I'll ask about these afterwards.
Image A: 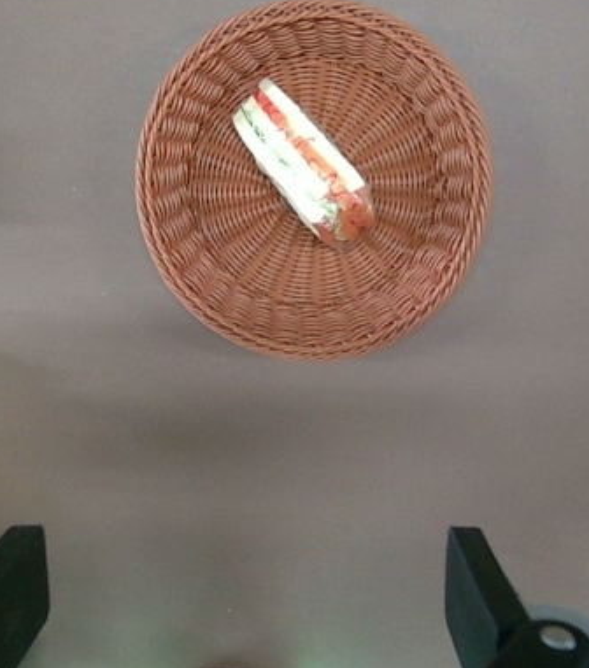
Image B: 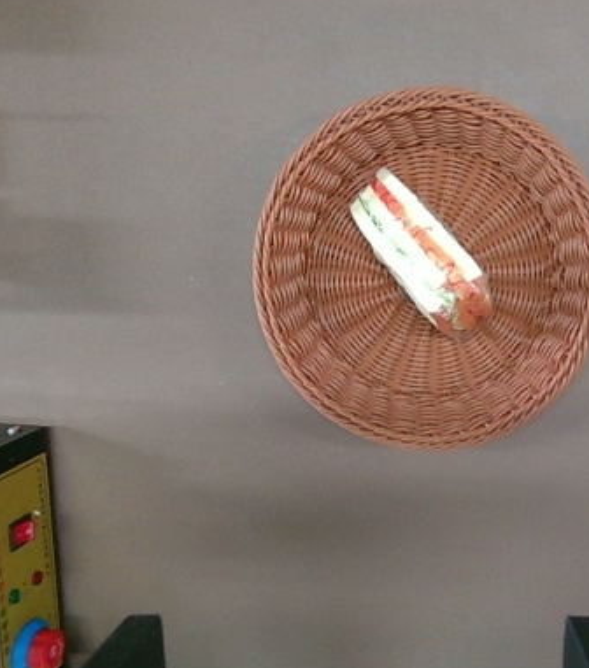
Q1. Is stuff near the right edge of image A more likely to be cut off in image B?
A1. yes

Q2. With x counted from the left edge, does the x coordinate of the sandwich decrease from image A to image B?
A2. no

